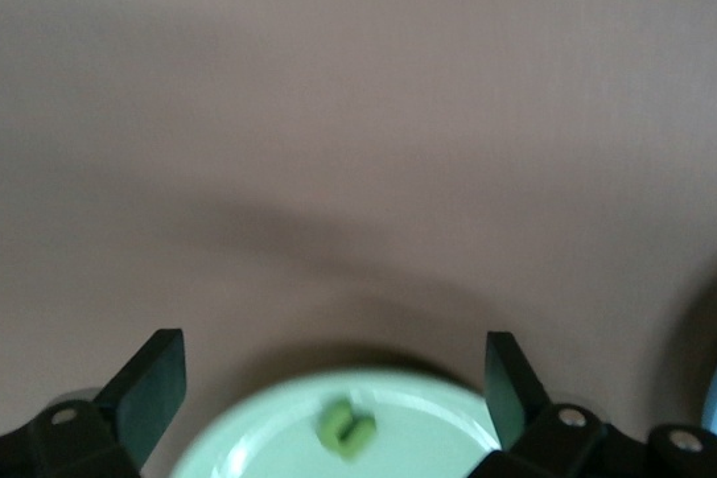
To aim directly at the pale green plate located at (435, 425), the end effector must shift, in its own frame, down.
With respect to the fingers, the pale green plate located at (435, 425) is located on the right.
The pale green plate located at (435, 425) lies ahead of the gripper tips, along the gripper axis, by 7.4 centimeters.
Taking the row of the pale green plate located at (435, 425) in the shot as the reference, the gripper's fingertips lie above it.
